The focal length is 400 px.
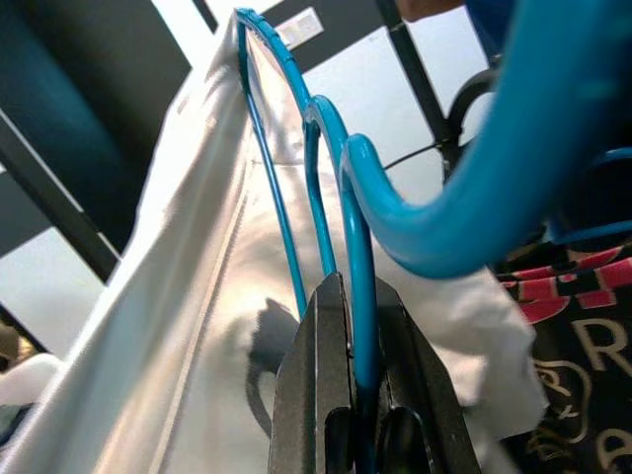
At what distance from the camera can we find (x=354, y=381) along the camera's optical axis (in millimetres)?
70

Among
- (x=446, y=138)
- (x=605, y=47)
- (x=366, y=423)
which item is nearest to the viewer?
(x=605, y=47)

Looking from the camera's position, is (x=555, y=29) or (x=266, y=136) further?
(x=266, y=136)

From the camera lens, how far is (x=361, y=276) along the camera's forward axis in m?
0.072

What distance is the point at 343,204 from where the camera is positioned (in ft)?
0.248

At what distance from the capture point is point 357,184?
0.068 metres

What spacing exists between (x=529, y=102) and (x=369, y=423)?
5.7cm

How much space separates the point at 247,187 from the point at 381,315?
101 mm

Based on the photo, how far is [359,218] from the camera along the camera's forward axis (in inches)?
2.87

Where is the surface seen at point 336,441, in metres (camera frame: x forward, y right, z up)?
(0.063, 0.003, -0.033)

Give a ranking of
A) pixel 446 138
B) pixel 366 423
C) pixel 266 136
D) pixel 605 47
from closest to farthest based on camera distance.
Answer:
pixel 605 47
pixel 366 423
pixel 266 136
pixel 446 138

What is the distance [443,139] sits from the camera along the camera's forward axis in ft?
1.614

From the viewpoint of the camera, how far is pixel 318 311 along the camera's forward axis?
0.256 feet

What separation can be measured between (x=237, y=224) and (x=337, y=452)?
0.105 m

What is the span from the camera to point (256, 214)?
158 millimetres

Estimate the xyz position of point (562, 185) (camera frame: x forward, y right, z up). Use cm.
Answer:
(5.4, 3.4, 0.6)

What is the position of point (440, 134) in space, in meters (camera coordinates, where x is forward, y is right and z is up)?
(0.505, 0.160, 0.123)

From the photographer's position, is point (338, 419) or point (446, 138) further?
point (446, 138)

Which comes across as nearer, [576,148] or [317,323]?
[576,148]

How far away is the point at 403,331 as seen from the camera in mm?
78

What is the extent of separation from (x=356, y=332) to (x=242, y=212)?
0.317ft
